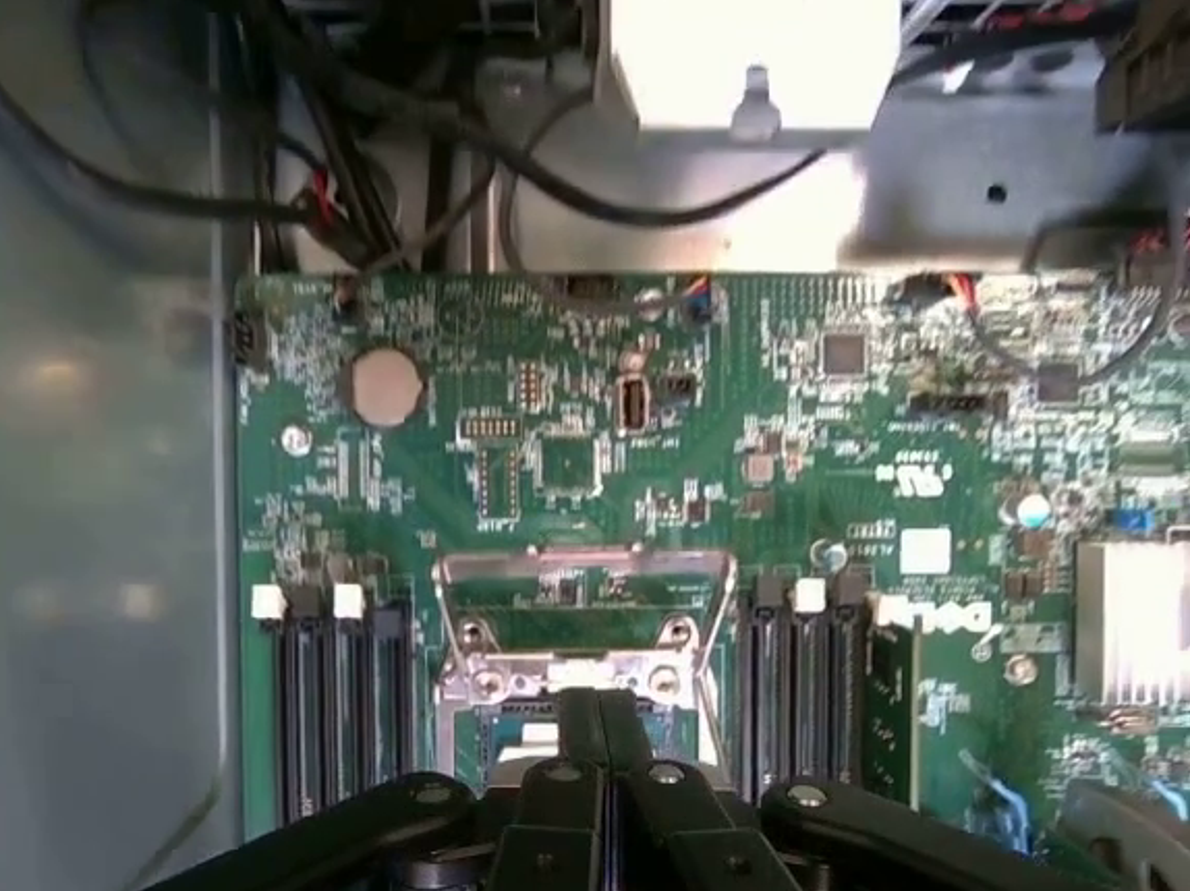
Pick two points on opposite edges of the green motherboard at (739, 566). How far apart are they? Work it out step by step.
Physical size ≈ 24.5 cm
Edges: (241, 566), (1168, 566)
Size in the image = 1168 - 241 = 927 px
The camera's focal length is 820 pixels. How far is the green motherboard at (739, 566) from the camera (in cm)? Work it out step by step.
Distance = focal length * physical size / size in the image = 820 * 24.5 / 927 = 21.7 cm
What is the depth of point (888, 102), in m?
0.228
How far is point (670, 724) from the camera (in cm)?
21.7
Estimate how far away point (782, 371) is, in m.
0.218
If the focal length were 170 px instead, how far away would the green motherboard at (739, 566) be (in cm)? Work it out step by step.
Distance = focal length * physical size / size in the image = 170 * 24.5 / 927 = 4.5 cm
